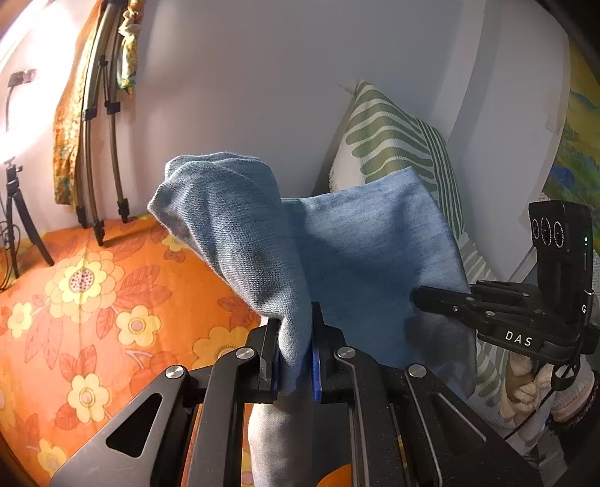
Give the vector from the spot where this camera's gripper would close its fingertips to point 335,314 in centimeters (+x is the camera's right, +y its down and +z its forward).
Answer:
(2.7, 1.0, 2.4)

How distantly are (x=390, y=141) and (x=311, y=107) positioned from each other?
21.6cm

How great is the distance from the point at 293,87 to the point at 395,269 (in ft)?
1.613

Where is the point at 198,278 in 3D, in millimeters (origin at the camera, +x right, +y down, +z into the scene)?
(-162, 49, 360)

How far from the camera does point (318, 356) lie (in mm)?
78

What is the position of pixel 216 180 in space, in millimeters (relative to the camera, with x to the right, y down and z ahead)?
(-35, -31, 96)

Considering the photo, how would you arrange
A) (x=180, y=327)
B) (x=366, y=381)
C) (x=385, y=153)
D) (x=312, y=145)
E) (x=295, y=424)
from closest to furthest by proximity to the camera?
(x=366, y=381) → (x=295, y=424) → (x=180, y=327) → (x=385, y=153) → (x=312, y=145)

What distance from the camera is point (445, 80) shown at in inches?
25.98

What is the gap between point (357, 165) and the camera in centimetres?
54.7

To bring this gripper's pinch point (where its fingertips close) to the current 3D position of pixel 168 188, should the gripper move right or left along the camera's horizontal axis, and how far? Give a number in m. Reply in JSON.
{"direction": "left", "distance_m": 0.059}

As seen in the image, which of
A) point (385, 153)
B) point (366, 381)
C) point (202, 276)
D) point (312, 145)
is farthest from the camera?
point (312, 145)

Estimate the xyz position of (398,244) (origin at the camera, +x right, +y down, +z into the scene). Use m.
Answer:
(0.081, -0.004, 0.170)

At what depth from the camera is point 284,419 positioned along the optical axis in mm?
83

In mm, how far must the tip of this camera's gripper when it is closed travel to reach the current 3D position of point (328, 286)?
37

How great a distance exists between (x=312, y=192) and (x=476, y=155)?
3.241 feet

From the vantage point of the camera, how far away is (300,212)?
0.176 meters

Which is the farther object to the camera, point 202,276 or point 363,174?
point 363,174

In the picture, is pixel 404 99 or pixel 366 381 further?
pixel 404 99

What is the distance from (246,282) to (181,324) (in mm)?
256

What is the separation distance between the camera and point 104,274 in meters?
0.291

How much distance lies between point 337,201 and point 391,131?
456 mm

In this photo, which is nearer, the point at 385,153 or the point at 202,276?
the point at 202,276

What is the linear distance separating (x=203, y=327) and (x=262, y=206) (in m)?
0.258

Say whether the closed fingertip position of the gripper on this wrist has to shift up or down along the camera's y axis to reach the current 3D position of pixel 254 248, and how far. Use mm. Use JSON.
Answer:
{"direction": "up", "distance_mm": 35}

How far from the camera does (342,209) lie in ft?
0.590

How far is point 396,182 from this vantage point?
18.5cm

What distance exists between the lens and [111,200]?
0.369m
